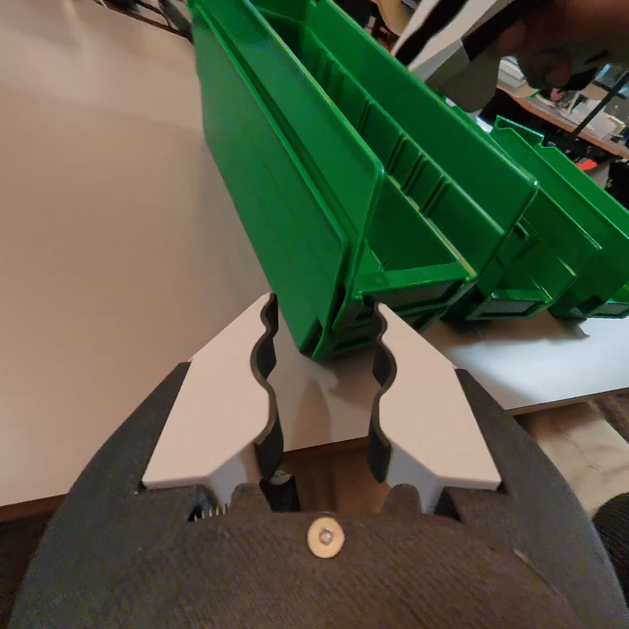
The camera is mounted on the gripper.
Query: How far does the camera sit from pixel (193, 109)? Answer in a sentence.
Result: Pixel (193, 109) is at a depth of 35.3 cm.
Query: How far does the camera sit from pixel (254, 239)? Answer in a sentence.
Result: Pixel (254, 239) is at a depth of 23.9 cm.
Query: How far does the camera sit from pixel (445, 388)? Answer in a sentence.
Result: Pixel (445, 388) is at a depth of 8.2 cm.
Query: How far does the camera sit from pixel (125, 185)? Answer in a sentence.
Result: Pixel (125, 185) is at a depth of 25.0 cm.
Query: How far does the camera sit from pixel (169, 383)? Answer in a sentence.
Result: Pixel (169, 383) is at a depth of 8.7 cm.
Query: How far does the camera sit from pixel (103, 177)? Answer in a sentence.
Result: Pixel (103, 177) is at a depth of 24.7 cm.
